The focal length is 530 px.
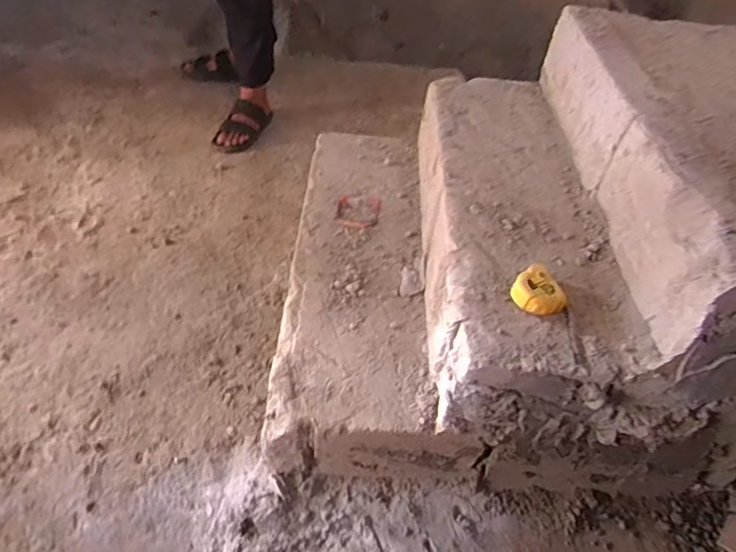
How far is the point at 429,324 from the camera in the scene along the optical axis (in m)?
0.909

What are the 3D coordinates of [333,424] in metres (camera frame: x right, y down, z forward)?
(-0.050, 0.219, 0.784)

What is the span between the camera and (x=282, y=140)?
63.57 inches

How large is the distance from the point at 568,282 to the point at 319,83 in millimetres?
1395

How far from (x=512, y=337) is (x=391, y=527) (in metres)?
0.403

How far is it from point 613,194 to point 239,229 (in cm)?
87.4

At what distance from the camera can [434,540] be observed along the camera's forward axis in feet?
2.822

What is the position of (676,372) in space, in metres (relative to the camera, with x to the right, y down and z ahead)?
(0.391, 0.123, 0.672)

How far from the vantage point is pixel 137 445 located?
926 mm

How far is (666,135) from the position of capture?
75.4 centimetres

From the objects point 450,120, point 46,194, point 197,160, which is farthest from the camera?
point 197,160

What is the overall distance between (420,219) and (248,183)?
57.2cm

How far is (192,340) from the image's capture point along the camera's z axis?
1.075 m

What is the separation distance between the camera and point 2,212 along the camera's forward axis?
4.318ft

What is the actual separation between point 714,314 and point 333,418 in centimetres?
51.3

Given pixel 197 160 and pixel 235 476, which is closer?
pixel 235 476

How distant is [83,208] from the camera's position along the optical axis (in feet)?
4.383

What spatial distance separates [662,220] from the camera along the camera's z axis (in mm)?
705

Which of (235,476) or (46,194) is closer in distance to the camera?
(235,476)

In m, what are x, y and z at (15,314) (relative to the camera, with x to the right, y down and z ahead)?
(-0.725, 0.080, 1.090)

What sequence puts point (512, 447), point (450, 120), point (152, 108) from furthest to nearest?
point (152, 108) → point (450, 120) → point (512, 447)

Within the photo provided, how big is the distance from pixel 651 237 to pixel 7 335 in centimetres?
117.0

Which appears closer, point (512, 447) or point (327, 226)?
point (512, 447)
